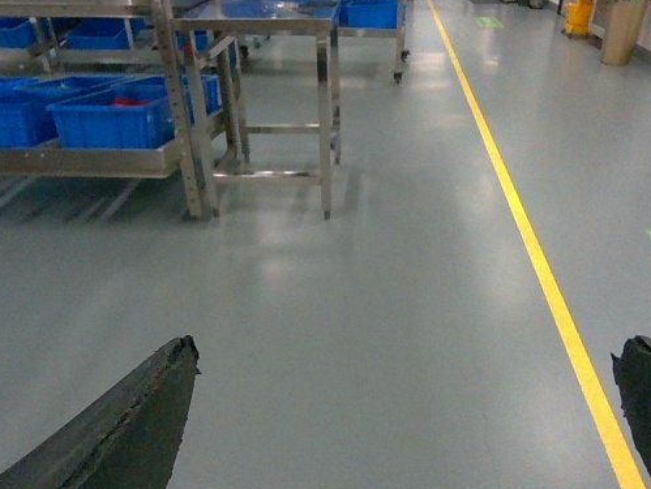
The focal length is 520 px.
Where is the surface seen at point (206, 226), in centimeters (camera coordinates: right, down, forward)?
(-48.0, -7.4, 215.5)

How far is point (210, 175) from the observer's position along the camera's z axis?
2.115 meters

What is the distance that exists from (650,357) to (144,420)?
86 millimetres

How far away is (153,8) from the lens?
1728 millimetres

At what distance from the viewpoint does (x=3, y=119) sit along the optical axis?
1.942m

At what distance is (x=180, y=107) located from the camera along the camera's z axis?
6.312 feet

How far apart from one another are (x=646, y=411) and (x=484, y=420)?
131.0cm

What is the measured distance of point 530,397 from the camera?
4.398ft

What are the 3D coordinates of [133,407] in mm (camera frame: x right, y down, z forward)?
(-28, 24, 78)

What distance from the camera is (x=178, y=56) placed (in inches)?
72.84

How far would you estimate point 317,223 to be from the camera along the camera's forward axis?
2136 millimetres

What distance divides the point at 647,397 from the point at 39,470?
0.309 ft

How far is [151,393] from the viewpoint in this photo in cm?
8.2

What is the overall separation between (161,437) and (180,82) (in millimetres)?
1955

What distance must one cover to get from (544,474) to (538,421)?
146 mm

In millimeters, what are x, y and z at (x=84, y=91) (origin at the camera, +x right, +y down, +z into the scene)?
(-1029, -654, 2277)

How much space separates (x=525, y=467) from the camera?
1.173 meters

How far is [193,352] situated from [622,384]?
0.084 m
